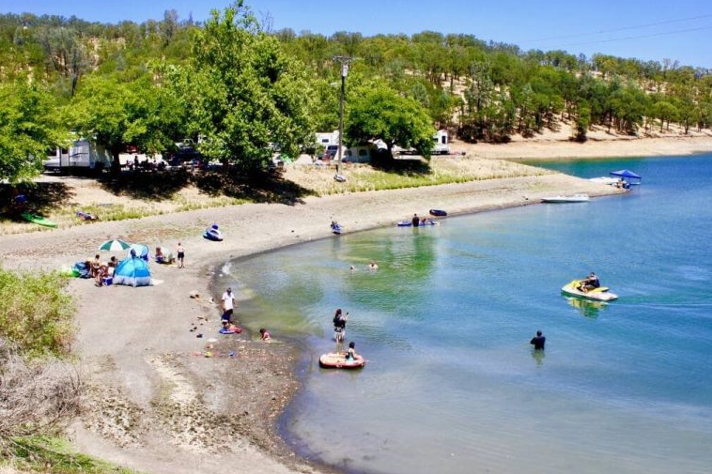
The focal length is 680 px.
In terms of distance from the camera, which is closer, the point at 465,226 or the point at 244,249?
the point at 244,249

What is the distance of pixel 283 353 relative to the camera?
3232 cm

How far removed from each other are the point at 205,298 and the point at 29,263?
12794 mm

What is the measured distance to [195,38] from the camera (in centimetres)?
7206

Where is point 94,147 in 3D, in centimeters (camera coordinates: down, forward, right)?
(-899, 6794, -2635)

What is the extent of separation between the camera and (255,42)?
70.7 m

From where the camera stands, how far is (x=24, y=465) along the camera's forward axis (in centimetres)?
1630

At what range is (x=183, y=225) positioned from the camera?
57.5 metres

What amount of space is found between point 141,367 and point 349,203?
46.3 m

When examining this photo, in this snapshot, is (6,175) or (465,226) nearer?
(6,175)

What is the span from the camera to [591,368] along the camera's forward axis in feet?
103

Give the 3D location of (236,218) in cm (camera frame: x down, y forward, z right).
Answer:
(-173, 6201, -1101)

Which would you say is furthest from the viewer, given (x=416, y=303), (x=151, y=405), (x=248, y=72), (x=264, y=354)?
(x=248, y=72)

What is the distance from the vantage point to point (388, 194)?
78745 millimetres

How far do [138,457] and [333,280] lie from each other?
86.5 ft

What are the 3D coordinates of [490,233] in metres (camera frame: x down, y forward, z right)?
(-0.37, 65.83, 13.14)

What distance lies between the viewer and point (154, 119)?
203 ft

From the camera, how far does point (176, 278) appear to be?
44.3 metres

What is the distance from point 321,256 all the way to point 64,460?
37805 mm

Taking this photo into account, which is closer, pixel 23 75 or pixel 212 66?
pixel 23 75

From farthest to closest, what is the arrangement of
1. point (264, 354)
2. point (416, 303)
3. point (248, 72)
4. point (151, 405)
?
1. point (248, 72)
2. point (416, 303)
3. point (264, 354)
4. point (151, 405)

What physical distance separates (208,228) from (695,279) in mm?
38236

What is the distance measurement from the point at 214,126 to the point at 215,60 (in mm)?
7914
